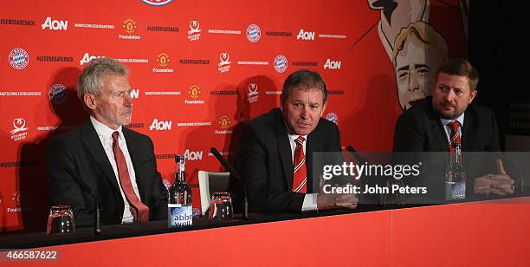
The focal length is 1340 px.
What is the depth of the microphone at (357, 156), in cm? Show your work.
Edge pixels: (347, 145), (364, 164)
Real span parallel to the image plane: about 11.1 cm
Span in pixels = sqrt((364 - 347)^2 + (164 - 145)^2) = 25 px
Distance = focal length * real span / span in pixels = 1340 * 11.1 / 25 = 595.0 cm
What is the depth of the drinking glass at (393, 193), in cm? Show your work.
Edge pixels: (392, 177), (392, 205)
Real span parallel to the image plane: about 11.8 cm
Span in pixels = 205 - 177 = 28 px
Distance = focal length * real span / span in pixels = 1340 * 11.8 / 28 = 564.7 cm
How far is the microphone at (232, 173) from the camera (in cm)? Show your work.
Edge pixels: (213, 147), (248, 217)
Real span parallel to the image plane: about 29.7 cm
Span in pixels = sqrt((248 - 213)^2 + (217 - 147)^2) = 78 px
Distance = focal length * real span / span in pixels = 1340 * 29.7 / 78 = 510.2 cm
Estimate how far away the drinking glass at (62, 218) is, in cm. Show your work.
Edge pixels: (60, 205), (60, 234)
Real span parallel to the image plane: about 9.9 cm
Span in pixels = 234 - 205 = 29 px
Distance = focal length * real span / span in pixels = 1340 * 9.9 / 29 = 457.4 cm
